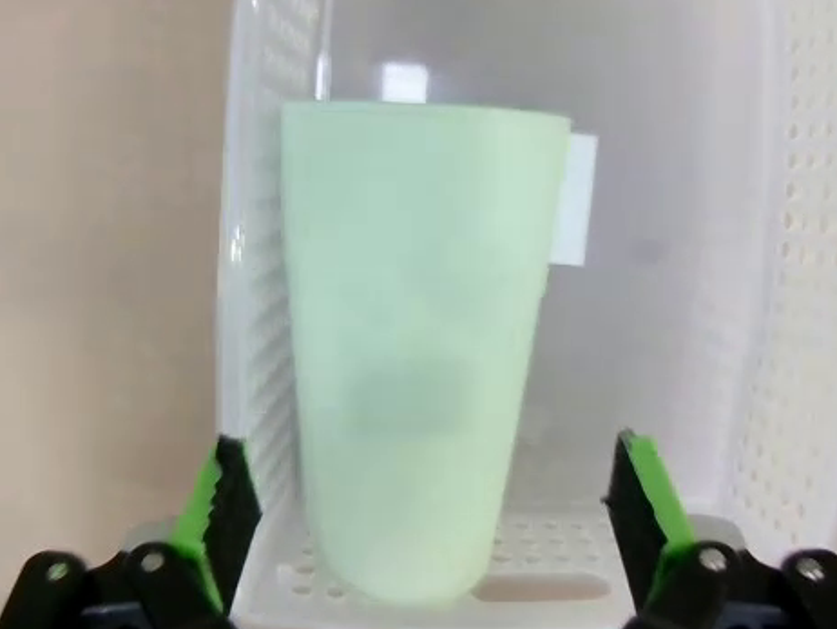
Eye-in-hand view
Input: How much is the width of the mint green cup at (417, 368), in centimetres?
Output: 6.7cm
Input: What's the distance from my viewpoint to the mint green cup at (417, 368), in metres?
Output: 0.169m
